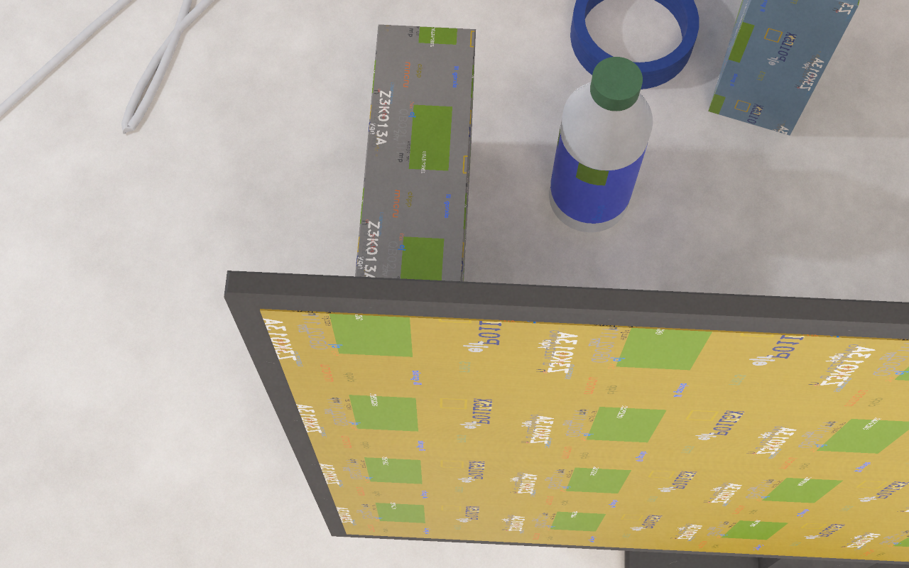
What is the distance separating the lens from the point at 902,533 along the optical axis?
58.7 cm

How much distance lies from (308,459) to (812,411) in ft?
0.678

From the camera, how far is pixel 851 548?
0.626 m

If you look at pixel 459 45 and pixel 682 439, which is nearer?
pixel 682 439

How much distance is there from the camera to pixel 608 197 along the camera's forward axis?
0.815 m

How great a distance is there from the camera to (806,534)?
1.971ft

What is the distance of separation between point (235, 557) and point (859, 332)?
0.526m

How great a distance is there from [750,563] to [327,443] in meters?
0.387

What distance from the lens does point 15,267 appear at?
852 mm

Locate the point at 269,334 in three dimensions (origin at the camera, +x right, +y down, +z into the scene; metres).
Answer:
(-0.055, 0.015, 0.368)

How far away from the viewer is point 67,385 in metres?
0.820

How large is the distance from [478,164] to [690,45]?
0.179 m

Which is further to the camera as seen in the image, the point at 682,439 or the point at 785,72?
the point at 785,72

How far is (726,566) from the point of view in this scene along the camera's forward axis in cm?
76.8

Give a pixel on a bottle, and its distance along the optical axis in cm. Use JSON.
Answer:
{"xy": [601, 147], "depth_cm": 75.9}

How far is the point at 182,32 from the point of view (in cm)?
92.4

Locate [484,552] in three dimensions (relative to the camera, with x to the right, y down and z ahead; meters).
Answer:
(0.019, 0.171, 0.780)

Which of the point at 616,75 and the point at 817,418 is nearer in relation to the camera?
the point at 817,418
